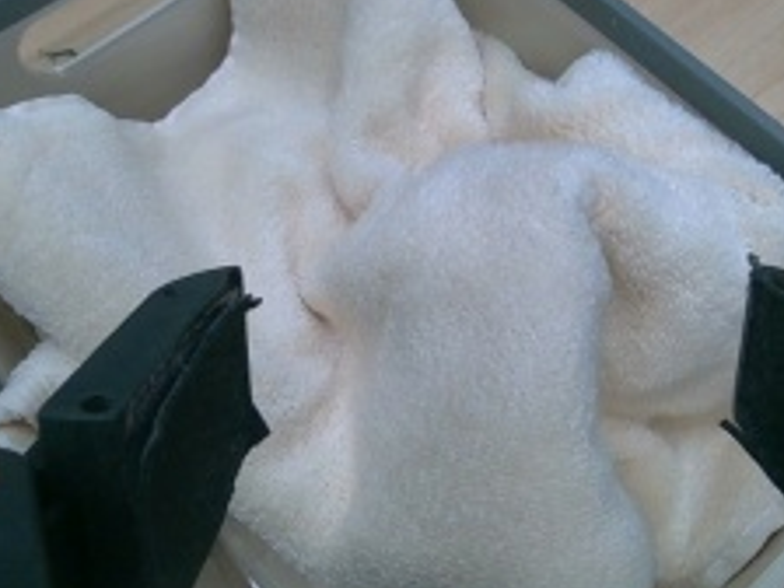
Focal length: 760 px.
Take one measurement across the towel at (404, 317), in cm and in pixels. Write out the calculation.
Physical span ≈ 22.4 cm
Edge pixels: (124, 119), (744, 558)
Span in the image = √((744 − 124)² + (558 − 119)²) = 760 px
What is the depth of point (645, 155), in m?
0.198
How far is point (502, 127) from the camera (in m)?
0.227
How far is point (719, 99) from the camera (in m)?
0.198
